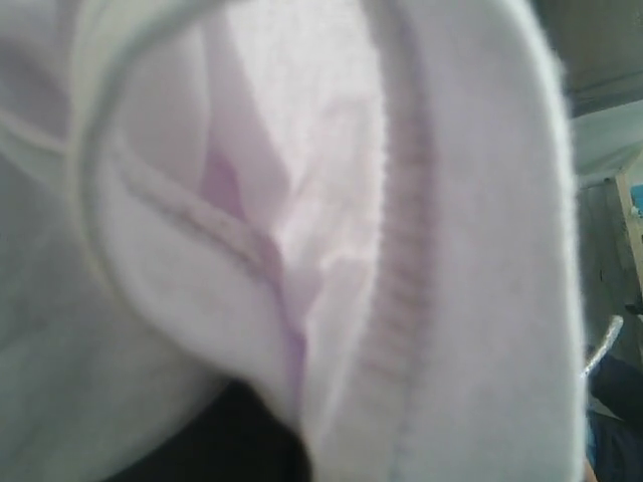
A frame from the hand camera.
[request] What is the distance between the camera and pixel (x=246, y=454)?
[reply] The camera sees pixel (x=246, y=454) at a depth of 0.06 m.
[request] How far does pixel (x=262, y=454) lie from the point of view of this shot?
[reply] The depth of pixel (x=262, y=454) is 0.06 m.
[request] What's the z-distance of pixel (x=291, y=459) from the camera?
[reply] The range from the camera to pixel (x=291, y=459) is 0.06 m.
